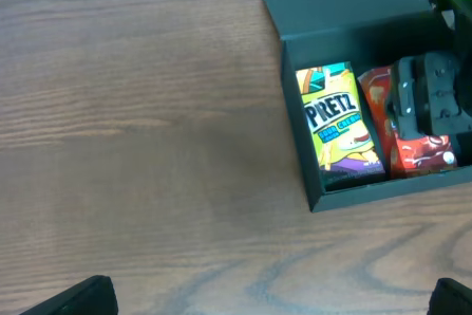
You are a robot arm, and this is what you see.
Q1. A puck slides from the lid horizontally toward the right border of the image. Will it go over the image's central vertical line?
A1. no

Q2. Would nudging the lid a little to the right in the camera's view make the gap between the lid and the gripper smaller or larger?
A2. larger

